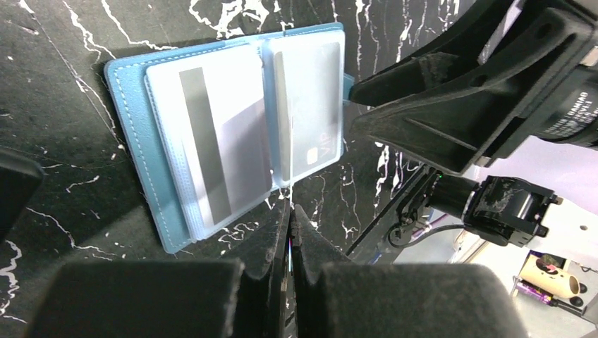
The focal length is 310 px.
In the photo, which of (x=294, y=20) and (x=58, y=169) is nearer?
(x=58, y=169)

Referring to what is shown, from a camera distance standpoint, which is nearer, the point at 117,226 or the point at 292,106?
the point at 117,226

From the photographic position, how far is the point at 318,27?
201mm

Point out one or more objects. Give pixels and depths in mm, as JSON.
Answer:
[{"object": "pale card", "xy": [310, 105], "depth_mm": 201}, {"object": "striped credit card", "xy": [204, 141], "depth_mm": 158}]

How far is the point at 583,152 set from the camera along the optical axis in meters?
0.566

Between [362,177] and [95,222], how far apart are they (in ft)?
0.793

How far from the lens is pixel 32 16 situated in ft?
0.343

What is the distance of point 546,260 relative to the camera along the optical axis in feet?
8.058

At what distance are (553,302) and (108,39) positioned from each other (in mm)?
3332

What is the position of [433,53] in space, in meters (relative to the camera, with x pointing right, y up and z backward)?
(0.098, 0.083, -0.212)

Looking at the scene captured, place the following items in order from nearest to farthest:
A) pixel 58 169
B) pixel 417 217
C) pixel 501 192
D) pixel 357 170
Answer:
pixel 58 169 → pixel 357 170 → pixel 501 192 → pixel 417 217

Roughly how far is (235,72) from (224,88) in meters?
0.010

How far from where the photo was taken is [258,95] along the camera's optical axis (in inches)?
6.92

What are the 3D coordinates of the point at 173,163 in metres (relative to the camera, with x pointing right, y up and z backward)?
(-0.059, 0.004, -0.150)

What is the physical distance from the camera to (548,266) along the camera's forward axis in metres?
2.446

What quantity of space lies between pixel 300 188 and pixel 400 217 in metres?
0.245

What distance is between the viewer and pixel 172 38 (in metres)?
0.140

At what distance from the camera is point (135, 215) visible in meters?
0.155
